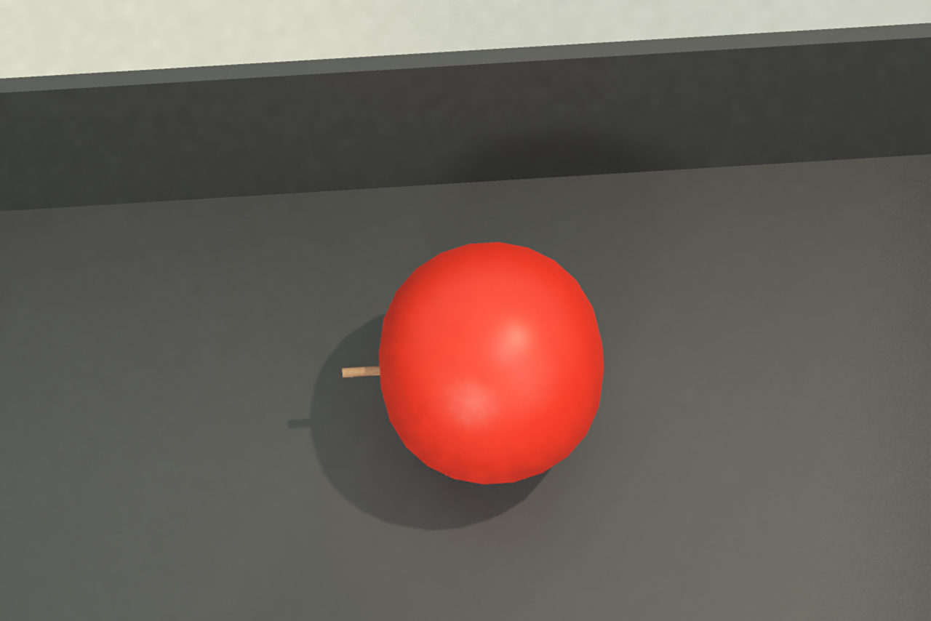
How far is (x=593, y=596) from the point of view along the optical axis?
0.826 m

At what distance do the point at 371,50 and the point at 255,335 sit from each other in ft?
3.610

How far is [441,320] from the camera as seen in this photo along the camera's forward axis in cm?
79.1

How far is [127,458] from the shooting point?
2.762ft

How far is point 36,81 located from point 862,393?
246mm

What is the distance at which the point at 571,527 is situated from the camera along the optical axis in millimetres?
834

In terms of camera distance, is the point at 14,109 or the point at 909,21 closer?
the point at 14,109

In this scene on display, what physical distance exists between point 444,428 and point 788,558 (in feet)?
0.356

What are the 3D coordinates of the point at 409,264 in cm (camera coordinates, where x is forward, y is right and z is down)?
(86.6, -1.6, -1.3)

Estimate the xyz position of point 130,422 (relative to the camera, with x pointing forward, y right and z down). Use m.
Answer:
(0.846, -0.094, 0.032)

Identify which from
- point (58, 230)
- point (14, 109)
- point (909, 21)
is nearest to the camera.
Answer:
point (14, 109)

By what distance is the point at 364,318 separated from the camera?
0.859 m

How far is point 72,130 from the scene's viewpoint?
830mm

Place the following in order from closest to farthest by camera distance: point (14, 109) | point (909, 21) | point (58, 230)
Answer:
1. point (14, 109)
2. point (58, 230)
3. point (909, 21)

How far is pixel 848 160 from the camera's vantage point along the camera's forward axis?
2.889 feet

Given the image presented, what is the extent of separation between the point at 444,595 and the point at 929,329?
159mm

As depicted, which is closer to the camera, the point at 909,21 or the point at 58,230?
the point at 58,230

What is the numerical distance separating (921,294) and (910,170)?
0.130 feet

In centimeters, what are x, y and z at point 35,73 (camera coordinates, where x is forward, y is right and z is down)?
(193.5, -27.6, -15.3)

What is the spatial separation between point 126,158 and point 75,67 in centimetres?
110.6

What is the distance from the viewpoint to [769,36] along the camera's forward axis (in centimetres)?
81.5

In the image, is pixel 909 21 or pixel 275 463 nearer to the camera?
pixel 275 463

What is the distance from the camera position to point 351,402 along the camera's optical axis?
2.785 ft
